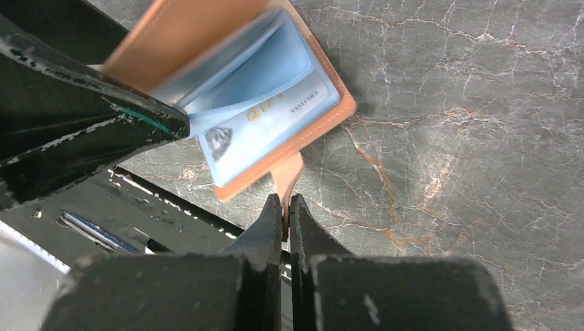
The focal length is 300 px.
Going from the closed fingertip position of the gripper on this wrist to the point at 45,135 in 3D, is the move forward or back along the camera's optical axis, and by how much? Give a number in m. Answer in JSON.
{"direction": "back", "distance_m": 0.034}

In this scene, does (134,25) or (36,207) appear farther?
(36,207)

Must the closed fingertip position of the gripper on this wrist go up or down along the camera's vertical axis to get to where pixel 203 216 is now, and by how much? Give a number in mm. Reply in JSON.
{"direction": "down", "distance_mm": 22}

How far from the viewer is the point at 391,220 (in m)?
0.181

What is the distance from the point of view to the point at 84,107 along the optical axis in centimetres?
11.9

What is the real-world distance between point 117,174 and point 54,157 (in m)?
0.145

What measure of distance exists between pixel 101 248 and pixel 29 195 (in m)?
0.174

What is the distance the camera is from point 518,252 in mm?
160

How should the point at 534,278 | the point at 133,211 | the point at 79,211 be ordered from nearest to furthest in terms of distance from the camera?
1. the point at 534,278
2. the point at 133,211
3. the point at 79,211

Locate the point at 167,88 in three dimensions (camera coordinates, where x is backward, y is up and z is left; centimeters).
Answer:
(-16.7, 4.4, 7.0)

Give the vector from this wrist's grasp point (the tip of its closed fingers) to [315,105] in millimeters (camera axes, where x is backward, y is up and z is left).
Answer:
(-11, 50, -15)

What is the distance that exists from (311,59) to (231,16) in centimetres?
4.7

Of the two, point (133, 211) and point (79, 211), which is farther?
point (79, 211)

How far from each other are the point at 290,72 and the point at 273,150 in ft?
0.145

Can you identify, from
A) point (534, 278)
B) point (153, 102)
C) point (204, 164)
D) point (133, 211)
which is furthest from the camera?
point (133, 211)

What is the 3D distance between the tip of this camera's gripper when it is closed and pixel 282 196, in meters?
0.008

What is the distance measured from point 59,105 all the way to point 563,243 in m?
0.241

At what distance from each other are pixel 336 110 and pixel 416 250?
0.097m

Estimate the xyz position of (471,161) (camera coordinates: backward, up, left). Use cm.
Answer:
(-16.2, 0.3, -9.9)

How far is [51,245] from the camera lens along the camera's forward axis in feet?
0.966

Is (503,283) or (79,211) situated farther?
(79,211)

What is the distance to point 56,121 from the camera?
0.116m

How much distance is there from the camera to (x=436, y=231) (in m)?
0.173

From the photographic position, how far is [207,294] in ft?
0.104

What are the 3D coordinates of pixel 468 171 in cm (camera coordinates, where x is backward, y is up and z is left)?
(-16.3, -0.3, -9.8)

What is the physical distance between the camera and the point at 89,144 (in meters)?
0.129

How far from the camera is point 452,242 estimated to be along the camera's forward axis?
0.171 meters
